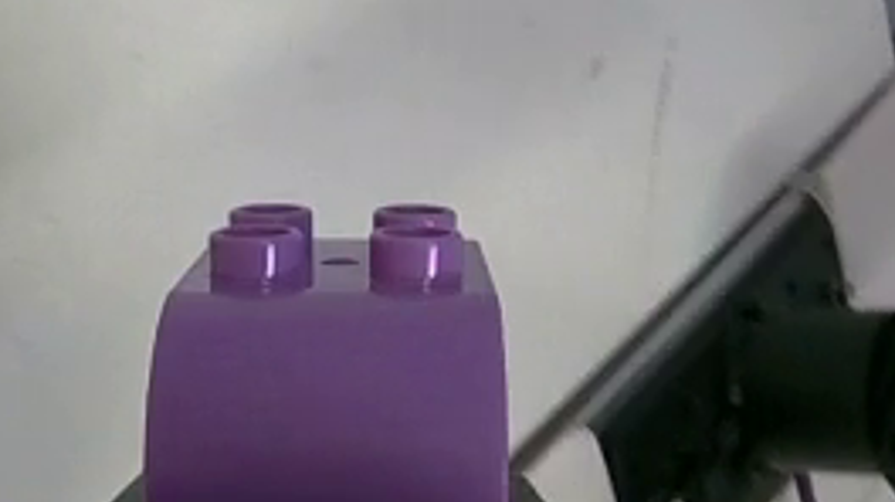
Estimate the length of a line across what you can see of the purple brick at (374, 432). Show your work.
Real size ≈ 3.0 cm
Edge pixels: (147, 432), (506, 432)
Size in pixels = 506 - 147 = 359 px
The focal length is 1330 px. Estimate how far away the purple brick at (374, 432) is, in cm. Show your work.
Distance = focal length * real size / size in pixels = 1330 * 3.0 / 359 = 11.1 cm
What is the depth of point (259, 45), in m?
0.34
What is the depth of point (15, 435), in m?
0.28
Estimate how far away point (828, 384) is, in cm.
46.9
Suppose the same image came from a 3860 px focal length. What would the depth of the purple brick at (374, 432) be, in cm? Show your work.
Distance = focal length * real size / size in pixels = 3860 * 3.0 / 359 = 32.3 cm
